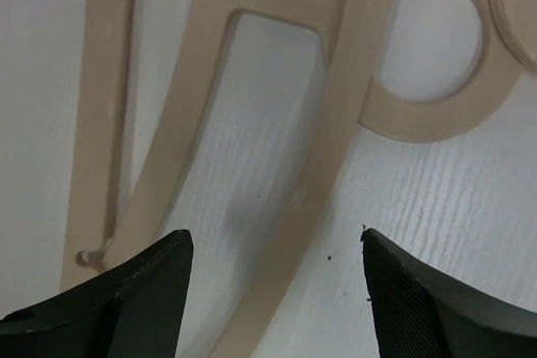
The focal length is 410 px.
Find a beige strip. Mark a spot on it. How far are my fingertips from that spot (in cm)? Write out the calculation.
Where the fingertips would meet: at (273, 240), depth: about 14.9 cm
Beige strip: at (91, 212), depth: about 17.2 cm
Forward = object depth - fingertip depth = 17.2 - 14.9 = 2.3 cm
Right of the fingertips: about -7.7 cm
Down from the fingertips: about -0.9 cm
Straight-line distance = sqrt(forward^2 + right^2 + down^2) = sqrt(2.3^2 + (-7.7)^2 + (-0.9)^2) = 8.1 cm
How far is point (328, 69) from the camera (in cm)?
15.9
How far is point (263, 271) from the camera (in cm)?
17.4
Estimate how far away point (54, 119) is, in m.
0.168
